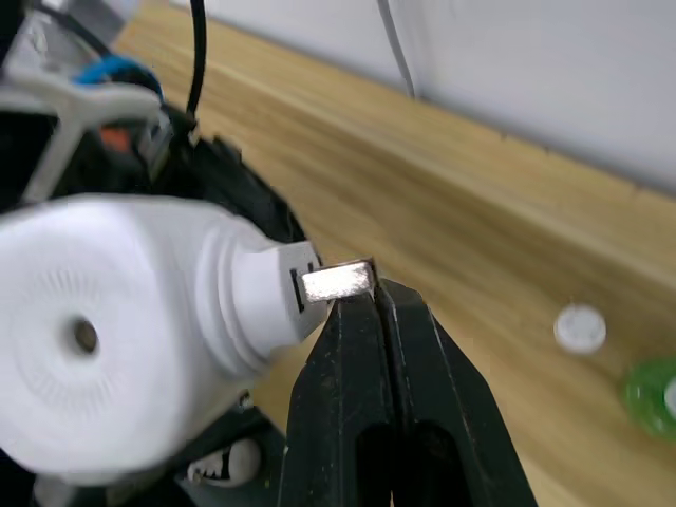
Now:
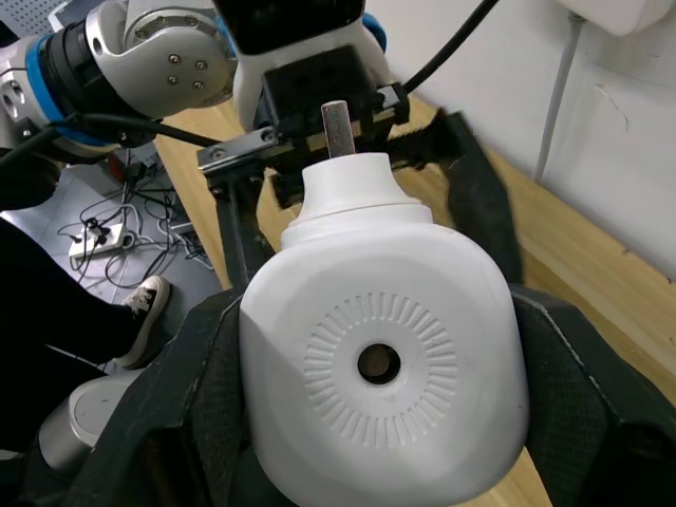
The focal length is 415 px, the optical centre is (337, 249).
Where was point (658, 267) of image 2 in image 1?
[538, 143]
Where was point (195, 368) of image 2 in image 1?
on the gripper
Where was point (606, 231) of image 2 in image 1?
[486, 124]
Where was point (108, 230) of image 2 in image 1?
hidden
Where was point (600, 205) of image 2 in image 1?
[470, 101]
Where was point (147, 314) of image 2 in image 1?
hidden
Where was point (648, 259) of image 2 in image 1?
[527, 138]
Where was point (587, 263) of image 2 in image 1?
[475, 161]
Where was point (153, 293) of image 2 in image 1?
hidden
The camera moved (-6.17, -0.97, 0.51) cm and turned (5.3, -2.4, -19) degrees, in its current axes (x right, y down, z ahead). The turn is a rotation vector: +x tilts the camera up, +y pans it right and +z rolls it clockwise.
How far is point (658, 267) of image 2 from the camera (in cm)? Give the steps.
Match in image 1: (538, 143)
Lens distortion: too large to triangulate
Estimated depth ≈ 30.9 cm
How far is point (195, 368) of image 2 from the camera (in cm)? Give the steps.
Match in image 1: it moves with the camera, so can't triangulate
Estimated depth ≈ 6.5 cm
